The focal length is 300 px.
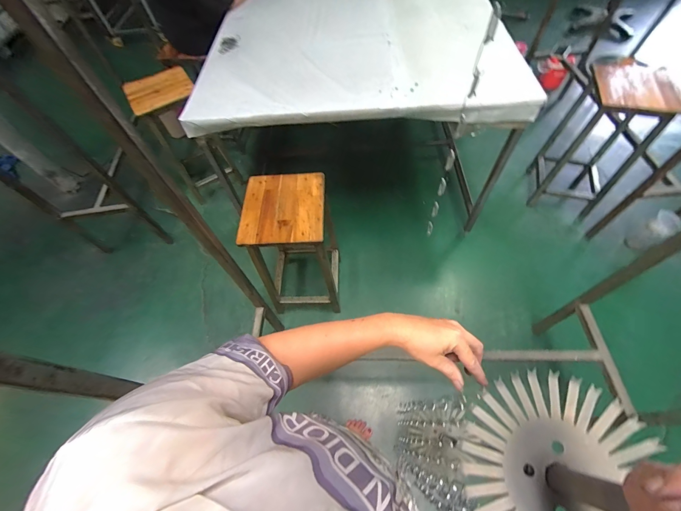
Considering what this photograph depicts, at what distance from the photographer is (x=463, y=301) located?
145.5cm

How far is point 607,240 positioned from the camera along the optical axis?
157.6cm

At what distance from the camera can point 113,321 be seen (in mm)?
1484

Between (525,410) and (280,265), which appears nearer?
(525,410)

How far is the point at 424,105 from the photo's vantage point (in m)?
0.966

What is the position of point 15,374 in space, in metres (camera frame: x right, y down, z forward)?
(-0.351, 0.128, 0.321)

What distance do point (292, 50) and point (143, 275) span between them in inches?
50.72

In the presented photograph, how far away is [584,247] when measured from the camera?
1.543 metres

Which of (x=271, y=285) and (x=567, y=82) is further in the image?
(x=567, y=82)

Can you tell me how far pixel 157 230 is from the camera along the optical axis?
1.469 m

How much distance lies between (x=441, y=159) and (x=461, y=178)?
22.9cm

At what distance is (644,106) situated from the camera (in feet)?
3.816

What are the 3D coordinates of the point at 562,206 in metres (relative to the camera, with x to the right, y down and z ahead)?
(1.303, -0.286, 1.747)

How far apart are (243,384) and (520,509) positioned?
0.309 m

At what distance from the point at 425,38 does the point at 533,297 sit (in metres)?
1.223

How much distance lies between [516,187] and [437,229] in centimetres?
63.6

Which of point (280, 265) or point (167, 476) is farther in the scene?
point (280, 265)

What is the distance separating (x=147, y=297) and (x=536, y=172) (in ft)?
7.451

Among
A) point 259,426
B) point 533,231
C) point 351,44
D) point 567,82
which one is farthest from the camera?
point 567,82

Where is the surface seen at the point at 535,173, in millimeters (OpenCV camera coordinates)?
(1164, -491, 1776)

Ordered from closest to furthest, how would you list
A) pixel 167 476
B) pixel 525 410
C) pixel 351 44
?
pixel 167 476 < pixel 525 410 < pixel 351 44

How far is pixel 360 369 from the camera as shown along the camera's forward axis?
51.87 inches

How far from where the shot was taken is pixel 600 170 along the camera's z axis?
161.7 cm
